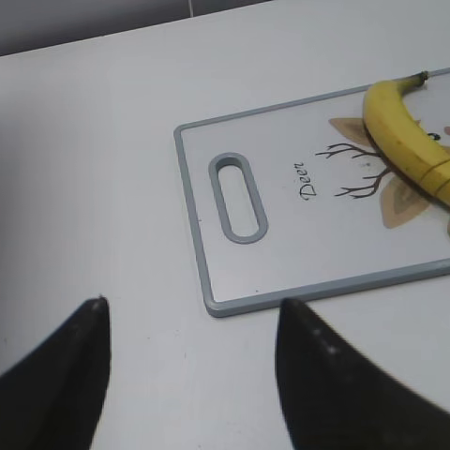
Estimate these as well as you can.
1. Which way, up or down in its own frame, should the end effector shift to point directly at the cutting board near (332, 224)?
Down
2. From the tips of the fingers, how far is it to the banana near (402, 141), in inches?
About 13.2 in
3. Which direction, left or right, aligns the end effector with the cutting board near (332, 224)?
Right
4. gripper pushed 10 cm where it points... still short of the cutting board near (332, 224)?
Yes
